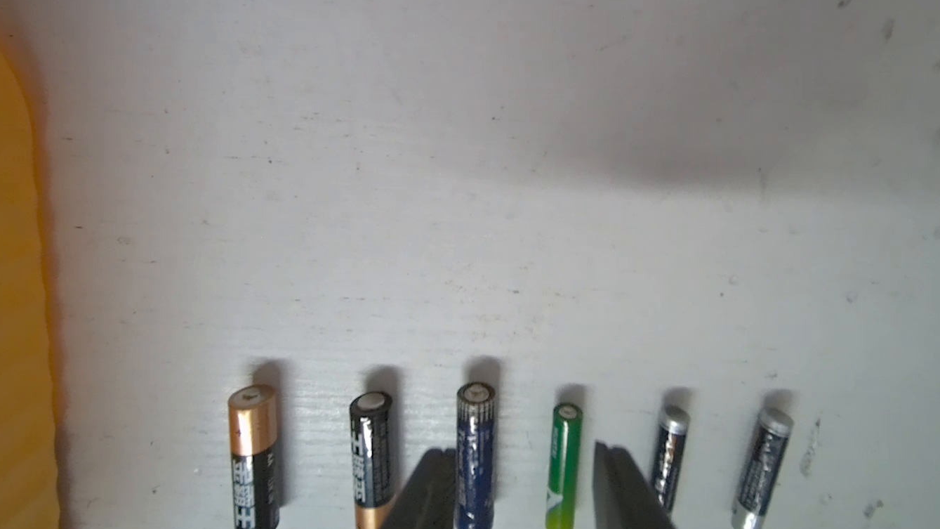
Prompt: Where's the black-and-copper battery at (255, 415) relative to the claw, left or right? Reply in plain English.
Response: Pretty sure it's left.

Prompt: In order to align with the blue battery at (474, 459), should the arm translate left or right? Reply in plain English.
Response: Left, that's it.

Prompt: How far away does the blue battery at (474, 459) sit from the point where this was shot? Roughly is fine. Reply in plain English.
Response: It's about 6 inches away.

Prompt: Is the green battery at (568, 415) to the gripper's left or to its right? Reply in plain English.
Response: Going by the photo, right.

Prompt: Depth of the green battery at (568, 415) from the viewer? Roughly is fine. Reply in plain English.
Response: 6 inches from the camera.

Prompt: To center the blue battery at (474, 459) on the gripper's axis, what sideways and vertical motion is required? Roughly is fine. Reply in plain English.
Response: Move 1 inch to the left and 2 inches down.

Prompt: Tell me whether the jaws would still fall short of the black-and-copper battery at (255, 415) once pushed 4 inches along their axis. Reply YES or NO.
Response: NO

